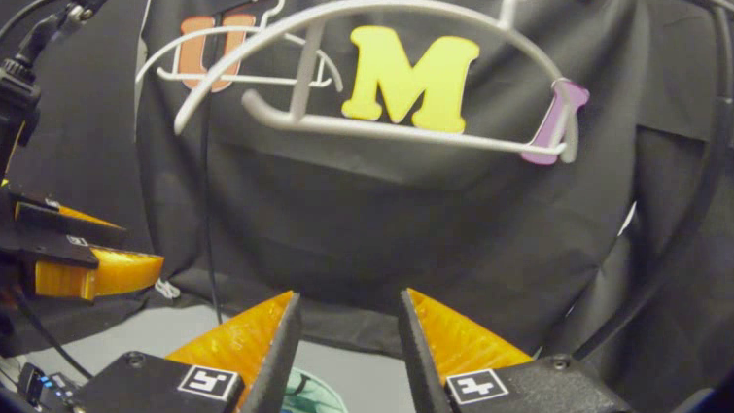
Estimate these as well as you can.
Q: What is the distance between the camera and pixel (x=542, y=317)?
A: Estimated at 38.0 inches.
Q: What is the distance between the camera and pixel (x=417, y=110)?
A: Estimated at 33.1 inches.
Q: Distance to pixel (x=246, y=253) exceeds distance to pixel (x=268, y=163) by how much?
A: 7.5 inches behind.
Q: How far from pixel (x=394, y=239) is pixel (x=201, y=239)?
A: Close to 28.3 inches.
